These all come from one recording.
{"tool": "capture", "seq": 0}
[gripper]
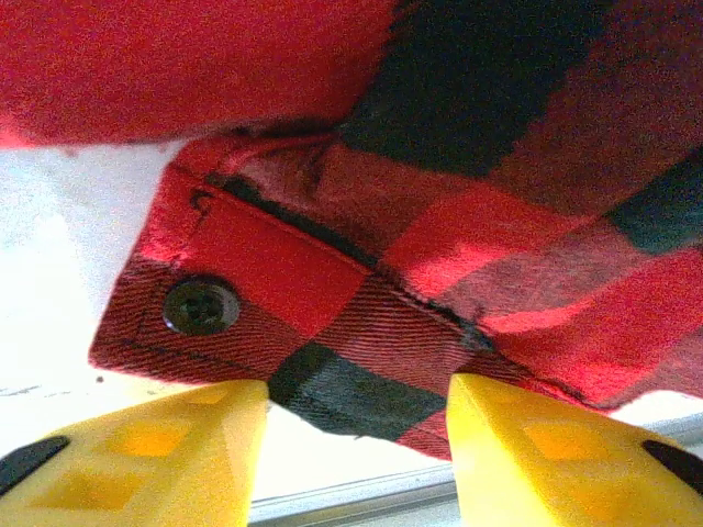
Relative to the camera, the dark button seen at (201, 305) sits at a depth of 7 cm.
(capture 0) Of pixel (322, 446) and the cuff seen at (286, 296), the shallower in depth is the cuff seen at (286, 296).
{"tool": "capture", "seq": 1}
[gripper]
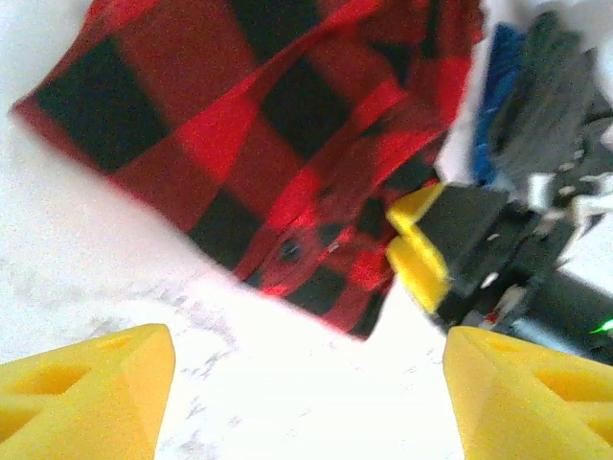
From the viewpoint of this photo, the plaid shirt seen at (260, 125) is 19 cm away.
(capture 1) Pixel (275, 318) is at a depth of 27 cm.
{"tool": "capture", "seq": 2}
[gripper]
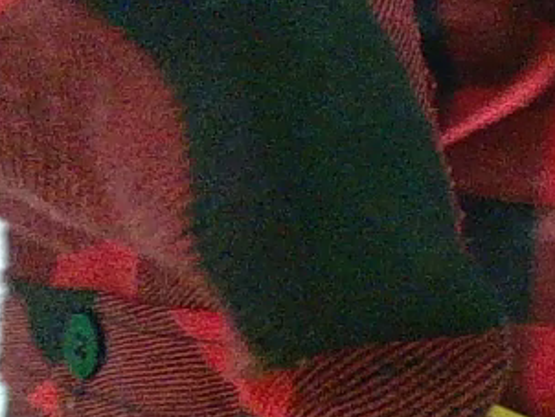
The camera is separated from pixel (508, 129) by 18 cm.
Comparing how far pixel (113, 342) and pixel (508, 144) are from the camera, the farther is pixel (508, 144).
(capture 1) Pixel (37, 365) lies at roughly 7 cm from the camera.
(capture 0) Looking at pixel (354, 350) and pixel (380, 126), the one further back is pixel (354, 350).
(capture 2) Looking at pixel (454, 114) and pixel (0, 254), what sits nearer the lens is pixel (454, 114).
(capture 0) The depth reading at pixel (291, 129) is 6 cm.
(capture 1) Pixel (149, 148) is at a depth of 15 cm.
